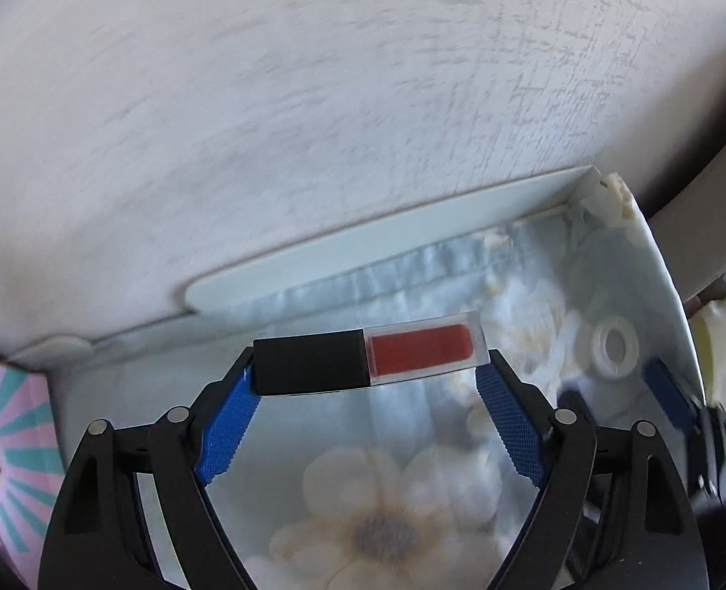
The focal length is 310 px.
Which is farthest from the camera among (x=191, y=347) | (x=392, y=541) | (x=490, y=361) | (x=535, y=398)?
(x=191, y=347)

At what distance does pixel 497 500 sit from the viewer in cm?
15.0

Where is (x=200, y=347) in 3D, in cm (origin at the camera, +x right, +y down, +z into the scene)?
(-11.5, 3.7, 19.9)

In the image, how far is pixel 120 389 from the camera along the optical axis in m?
0.187

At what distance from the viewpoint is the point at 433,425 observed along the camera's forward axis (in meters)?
0.174

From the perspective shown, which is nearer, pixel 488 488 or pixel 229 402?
pixel 229 402

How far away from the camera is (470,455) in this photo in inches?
6.45

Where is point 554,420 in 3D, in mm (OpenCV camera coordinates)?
(51, 34, 68)

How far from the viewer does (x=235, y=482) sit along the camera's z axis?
0.163 m

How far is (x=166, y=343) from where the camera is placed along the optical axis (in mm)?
201

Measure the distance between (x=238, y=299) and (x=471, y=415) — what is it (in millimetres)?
174

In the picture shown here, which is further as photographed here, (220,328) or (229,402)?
(220,328)

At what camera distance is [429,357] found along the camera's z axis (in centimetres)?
10.0

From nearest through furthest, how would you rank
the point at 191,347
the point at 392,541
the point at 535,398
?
the point at 535,398
the point at 392,541
the point at 191,347

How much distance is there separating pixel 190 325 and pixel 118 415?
0.345 ft

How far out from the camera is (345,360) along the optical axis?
3.96 inches

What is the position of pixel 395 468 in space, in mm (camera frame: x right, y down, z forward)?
(18, 104, 165)

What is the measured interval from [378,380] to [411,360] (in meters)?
0.013

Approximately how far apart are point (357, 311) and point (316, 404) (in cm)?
6.5

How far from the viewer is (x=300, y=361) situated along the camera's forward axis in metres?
0.101

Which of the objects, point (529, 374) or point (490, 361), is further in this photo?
point (529, 374)

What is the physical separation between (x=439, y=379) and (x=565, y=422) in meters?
0.120

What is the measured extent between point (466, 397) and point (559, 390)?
6.7cm
